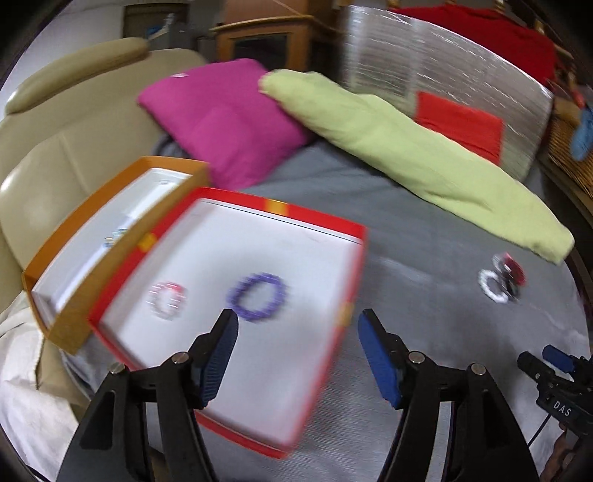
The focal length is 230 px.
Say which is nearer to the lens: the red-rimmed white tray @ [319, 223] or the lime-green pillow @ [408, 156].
The red-rimmed white tray.
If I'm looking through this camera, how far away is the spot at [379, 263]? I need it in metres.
0.287 metres.
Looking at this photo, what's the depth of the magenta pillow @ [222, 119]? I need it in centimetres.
36.2 centimetres.
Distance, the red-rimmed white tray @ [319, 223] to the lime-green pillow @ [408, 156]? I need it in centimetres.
24.7 centimetres.
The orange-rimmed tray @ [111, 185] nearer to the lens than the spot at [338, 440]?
Nope.
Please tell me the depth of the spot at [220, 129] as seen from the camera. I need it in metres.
0.362 metres.
